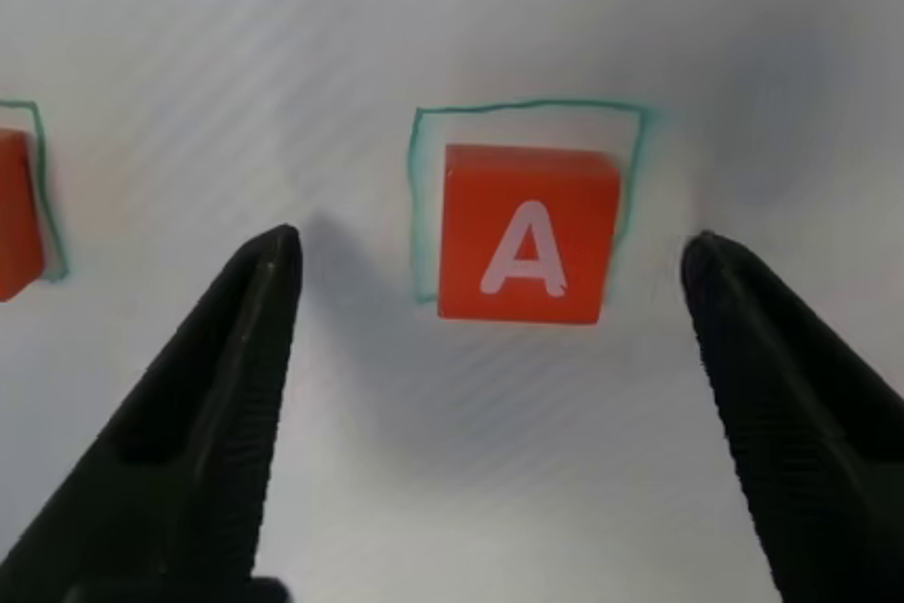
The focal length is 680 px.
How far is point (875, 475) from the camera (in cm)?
7.4
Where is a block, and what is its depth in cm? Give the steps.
Position in the image: (524, 232)
Edges: (443, 230), (613, 239)
Size in pixels = √((613 - 443)² + (239 - 230)²) = 170 px
Actual size ≈ 3.0 cm
Depth = focal length · actual size / size in pixels = 680 · 3.0 / 170 = 12.0 cm
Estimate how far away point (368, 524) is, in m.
0.17
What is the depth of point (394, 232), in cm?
13.3
